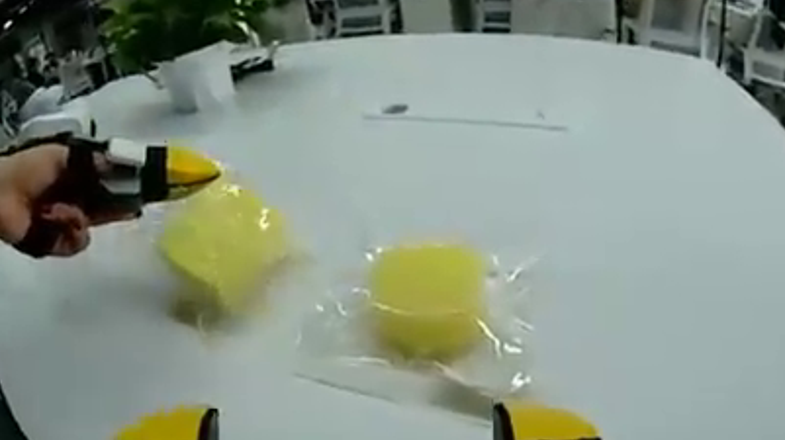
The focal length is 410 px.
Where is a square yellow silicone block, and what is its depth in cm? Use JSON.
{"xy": [427, 290], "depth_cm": 25.2}
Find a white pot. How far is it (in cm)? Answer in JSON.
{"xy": [198, 79], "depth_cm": 76.1}
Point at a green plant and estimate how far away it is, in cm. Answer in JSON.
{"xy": [188, 6], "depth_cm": 66.2}
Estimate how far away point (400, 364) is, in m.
0.255
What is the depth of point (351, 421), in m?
0.228
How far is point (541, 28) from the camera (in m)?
2.413
